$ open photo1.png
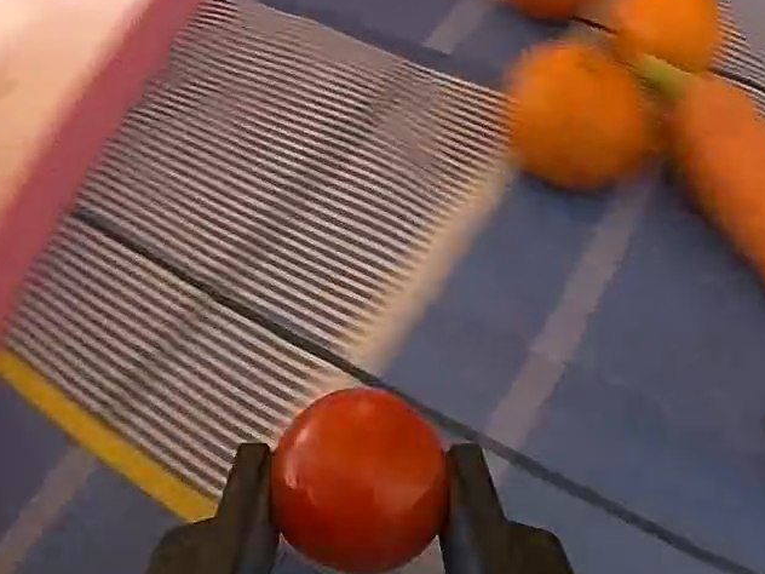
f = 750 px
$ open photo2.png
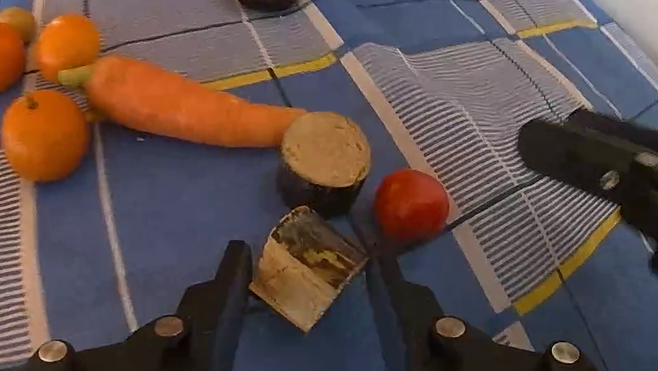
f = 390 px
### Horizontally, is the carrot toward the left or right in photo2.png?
left

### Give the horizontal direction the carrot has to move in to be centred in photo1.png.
left

